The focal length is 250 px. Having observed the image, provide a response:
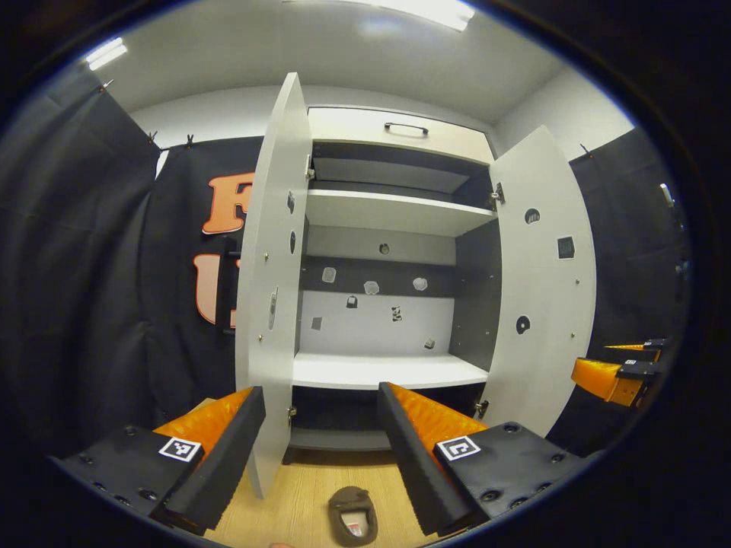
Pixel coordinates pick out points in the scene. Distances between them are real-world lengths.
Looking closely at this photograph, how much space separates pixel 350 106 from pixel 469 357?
2.923ft

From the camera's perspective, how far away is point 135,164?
702mm

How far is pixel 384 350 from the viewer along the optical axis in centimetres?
72.4

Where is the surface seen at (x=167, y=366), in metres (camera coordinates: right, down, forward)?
(-0.864, 0.483, 0.745)

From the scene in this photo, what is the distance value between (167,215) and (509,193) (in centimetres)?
134.0

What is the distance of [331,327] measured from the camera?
706mm

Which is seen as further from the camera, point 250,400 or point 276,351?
point 276,351

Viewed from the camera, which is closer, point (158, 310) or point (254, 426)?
point (254, 426)

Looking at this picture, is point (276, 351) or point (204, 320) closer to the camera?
point (276, 351)

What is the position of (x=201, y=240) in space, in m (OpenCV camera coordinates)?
(-0.702, -0.170, 0.873)

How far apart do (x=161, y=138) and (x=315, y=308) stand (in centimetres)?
168.4

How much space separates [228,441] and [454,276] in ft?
2.60

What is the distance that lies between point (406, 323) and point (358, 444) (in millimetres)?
432

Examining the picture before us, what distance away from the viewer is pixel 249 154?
99.1 cm

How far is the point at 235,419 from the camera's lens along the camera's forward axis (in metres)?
0.09

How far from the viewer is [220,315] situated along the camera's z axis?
0.24 metres

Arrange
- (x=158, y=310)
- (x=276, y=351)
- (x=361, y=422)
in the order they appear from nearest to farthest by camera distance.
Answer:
(x=276, y=351), (x=361, y=422), (x=158, y=310)

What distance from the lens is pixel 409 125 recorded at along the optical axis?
56.9cm

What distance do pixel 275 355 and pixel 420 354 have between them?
1.718 feet

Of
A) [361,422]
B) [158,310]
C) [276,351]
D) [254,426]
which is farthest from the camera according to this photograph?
[158,310]

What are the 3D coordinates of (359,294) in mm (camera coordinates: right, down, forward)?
(-16, 69, 728)

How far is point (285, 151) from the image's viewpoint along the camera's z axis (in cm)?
28.4

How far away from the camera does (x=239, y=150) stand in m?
0.99
